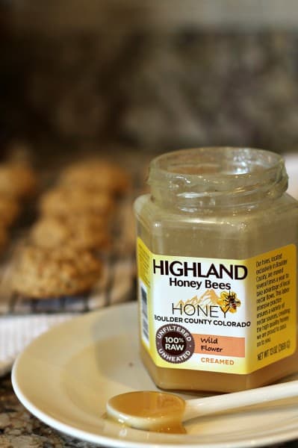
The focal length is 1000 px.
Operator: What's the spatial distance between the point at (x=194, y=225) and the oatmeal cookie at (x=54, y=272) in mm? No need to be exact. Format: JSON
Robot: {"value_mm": 210}
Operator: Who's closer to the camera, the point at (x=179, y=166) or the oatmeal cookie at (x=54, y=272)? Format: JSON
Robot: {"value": "point at (x=179, y=166)"}
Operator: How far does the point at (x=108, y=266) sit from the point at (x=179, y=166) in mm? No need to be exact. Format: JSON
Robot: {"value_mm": 230}
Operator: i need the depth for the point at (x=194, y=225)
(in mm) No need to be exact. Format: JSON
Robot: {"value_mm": 514}
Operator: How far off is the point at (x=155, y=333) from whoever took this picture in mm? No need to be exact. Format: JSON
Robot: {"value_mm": 535}
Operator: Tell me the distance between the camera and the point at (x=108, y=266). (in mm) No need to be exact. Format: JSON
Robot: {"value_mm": 777}
